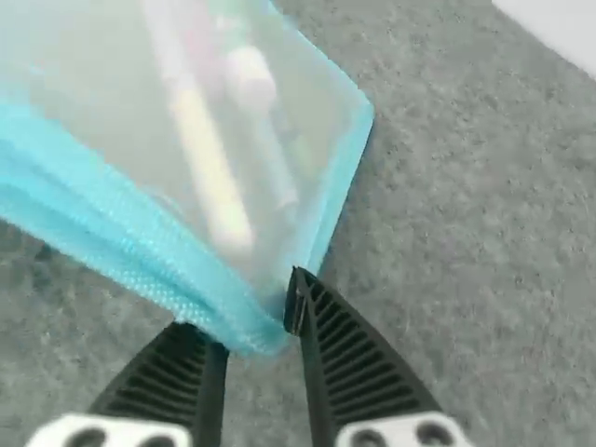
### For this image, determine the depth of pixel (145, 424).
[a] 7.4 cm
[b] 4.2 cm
[a]

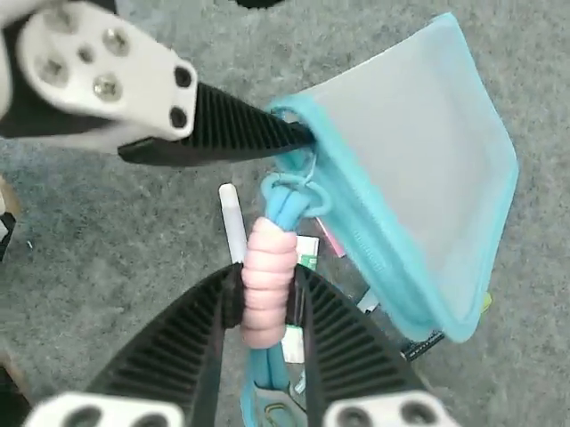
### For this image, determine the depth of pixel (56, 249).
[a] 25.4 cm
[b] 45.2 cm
[a]

